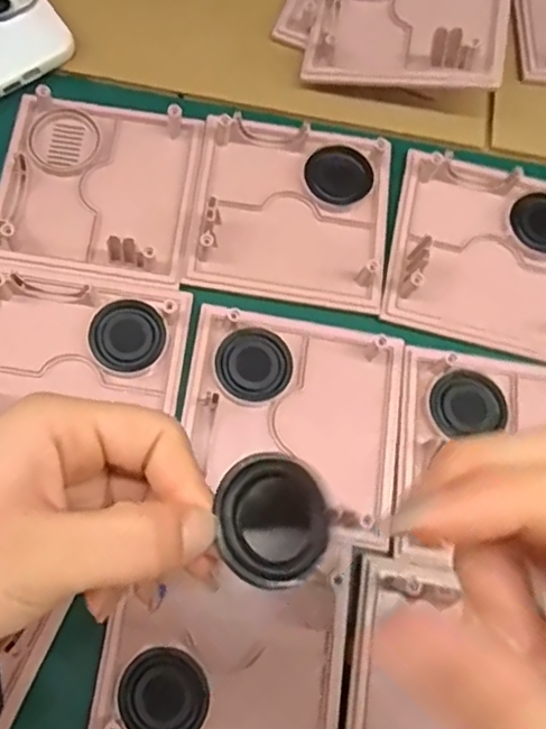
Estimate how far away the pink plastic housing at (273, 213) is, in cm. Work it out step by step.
Edge pixels: (193, 196), (386, 227)
True size ≈ 10.8 cm
Size in pixels = √((386 − 193)² + (227 − 196)²) = 195 px
Focal length ≈ 690 px
Distance from the camera = focal length × true size / size in pixels = 690 × 10.8 / 195 = 38.2 cm
